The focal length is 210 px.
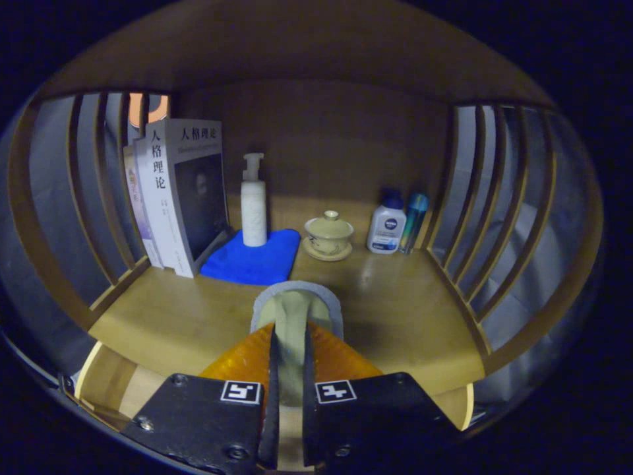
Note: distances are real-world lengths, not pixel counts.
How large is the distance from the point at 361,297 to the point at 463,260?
0.591 ft

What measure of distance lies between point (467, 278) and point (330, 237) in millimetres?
237

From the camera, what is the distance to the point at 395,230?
1.220ft

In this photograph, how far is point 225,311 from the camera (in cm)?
23.6

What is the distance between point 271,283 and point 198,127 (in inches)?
11.31

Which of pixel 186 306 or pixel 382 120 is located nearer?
pixel 186 306

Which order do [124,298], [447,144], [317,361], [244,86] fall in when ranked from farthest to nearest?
[447,144]
[244,86]
[124,298]
[317,361]

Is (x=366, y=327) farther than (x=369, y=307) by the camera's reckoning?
No

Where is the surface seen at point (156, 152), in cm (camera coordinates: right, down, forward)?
(-19.0, -12.1, 18.2)

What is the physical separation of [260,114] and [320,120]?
4.10 inches

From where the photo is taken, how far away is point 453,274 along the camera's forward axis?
0.30 metres

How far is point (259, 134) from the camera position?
319 millimetres

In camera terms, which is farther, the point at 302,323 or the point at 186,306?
the point at 186,306

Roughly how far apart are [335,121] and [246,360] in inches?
14.81

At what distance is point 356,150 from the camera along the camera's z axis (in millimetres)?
334

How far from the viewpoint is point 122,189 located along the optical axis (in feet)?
0.68

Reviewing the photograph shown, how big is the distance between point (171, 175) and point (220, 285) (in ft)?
0.62

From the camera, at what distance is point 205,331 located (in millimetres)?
200

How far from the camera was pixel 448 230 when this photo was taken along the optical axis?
1.105 ft

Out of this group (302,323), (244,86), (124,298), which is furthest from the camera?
(244,86)

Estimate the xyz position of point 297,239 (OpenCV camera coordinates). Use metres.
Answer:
(-0.036, 0.005, 0.398)

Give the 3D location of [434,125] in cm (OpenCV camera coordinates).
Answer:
(22.8, -23.7, 29.1)

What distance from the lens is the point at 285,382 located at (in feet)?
0.29
